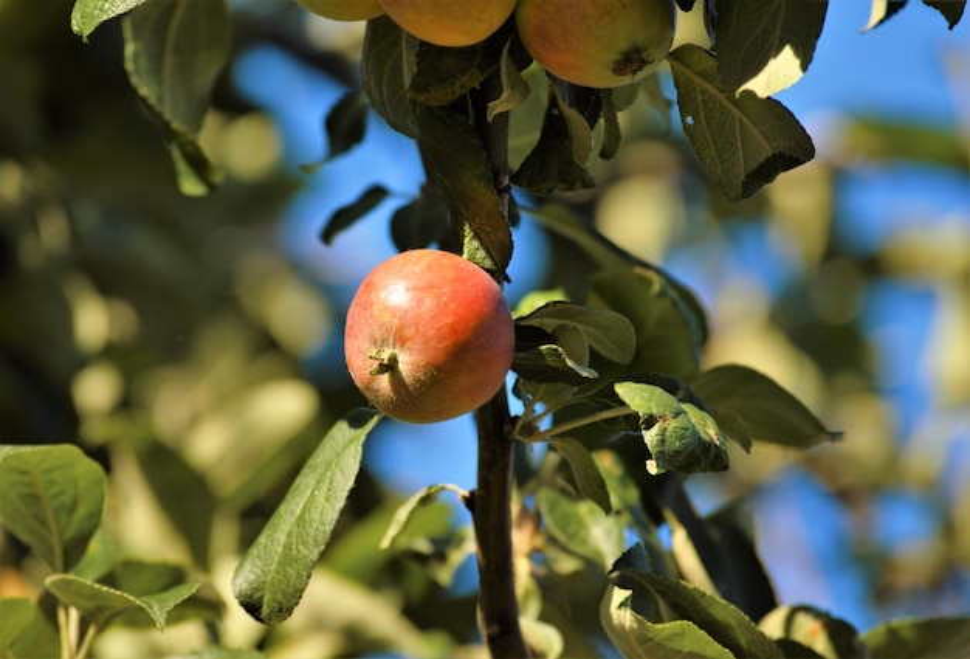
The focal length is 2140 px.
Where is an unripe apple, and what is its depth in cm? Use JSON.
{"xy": [428, 337], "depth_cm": 69.6}
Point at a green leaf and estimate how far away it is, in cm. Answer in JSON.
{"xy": [301, 524], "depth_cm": 74.8}
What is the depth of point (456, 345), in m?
0.691
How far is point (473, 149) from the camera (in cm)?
72.7
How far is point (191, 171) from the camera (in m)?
0.910
